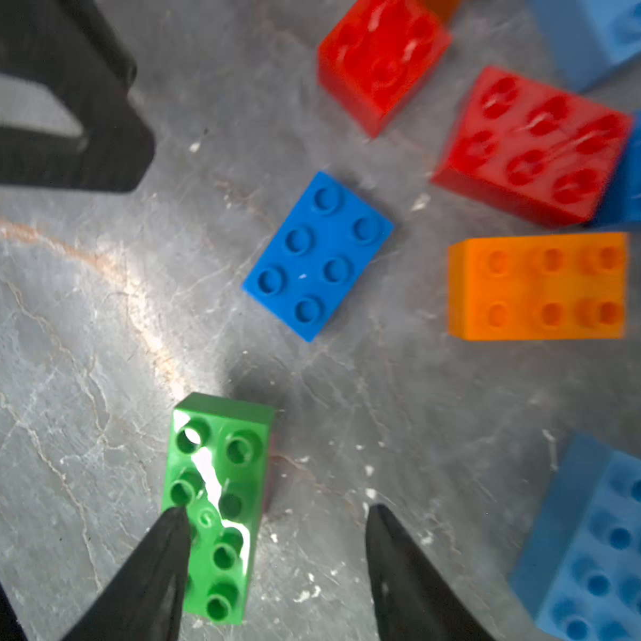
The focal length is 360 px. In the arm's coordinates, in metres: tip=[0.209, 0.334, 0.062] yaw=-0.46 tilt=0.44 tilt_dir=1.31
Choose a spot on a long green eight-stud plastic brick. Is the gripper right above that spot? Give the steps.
Long green eight-stud plastic brick: pixel (238, 477)
Spot straight below the gripper: (290, 445)
Offset right in the picture ≈ -0.014 m
Offset up in the picture ≈ 0.003 m
Picture right, in the arm's axes = (cos(yaw), sin(yaw)) = (cos(-0.46), sin(-0.46)) = (0.896, -0.444)
Picture up, in the arm's axes = (-sin(yaw), cos(yaw)) = (0.444, 0.896)
Move = offset right × picture right + offset up × picture up = -0.014 × (0.896, -0.444) + 0.003 × (0.444, 0.896) = (-0.011, 0.009) m
Target = tip + move = (0.209, 0.334) + (-0.011, 0.009) = (0.198, 0.343) m
Distance to move = √((-0.011)² + 0.009²) = 0.014 m
Lined up (within 0.02 m)? 0.014 < 0.02, so yes
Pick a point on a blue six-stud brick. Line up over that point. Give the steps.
Blue six-stud brick: pixel (318, 255)
Spot straight below the gripper: (290, 445)
Offset right in the picture ≈ 0.011 m
Offset up in the picture ≈ 0.070 m
Picture right, in the arm's axes = (cos(yaw), sin(yaw)) = (cos(-0.46), sin(-0.46)) = (0.896, -0.444)
Picture up, in the arm's axes = (-sin(yaw), cos(yaw)) = (0.444, 0.896)
Move = offset right × picture right + offset up × picture up = 0.011 × (0.896, -0.444) + 0.070 × (0.444, 0.896) = (0.041, 0.058) m
Target = tip + move = (0.209, 0.334) + (0.041, 0.058) = (0.250, 0.392) m
Distance to move = √(0.041² + 0.058²) = 0.071 m
Lined up already (within 0.02 m)? 0.071 ≥ 0.02, so no
